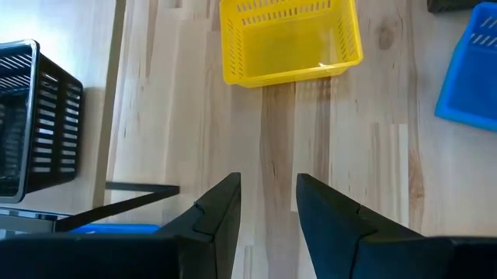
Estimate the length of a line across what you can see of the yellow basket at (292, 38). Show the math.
Physical size ≈ 15.6 cm
Edges: (222, 44), (360, 37)
Size in the image = √((360 − 222)² + (44 − 37)²) = 138 px
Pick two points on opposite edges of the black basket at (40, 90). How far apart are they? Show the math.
Physical size ≈ 9.8 cm
Edges: (41, 54), (41, 188)
Size in the image = 188 − 54 = 134 px
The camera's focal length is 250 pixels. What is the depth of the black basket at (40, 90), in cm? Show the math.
Depth = focal length × physical size / size in the image = 250 × 9.8 / 134 = 18.3 cm
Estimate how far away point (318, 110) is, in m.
0.327
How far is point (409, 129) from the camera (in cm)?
29.9
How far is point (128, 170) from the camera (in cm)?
37.9
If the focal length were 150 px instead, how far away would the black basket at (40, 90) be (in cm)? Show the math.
Depth = focal length × physical size / size in the image = 150 × 9.8 / 134 = 11.0 cm
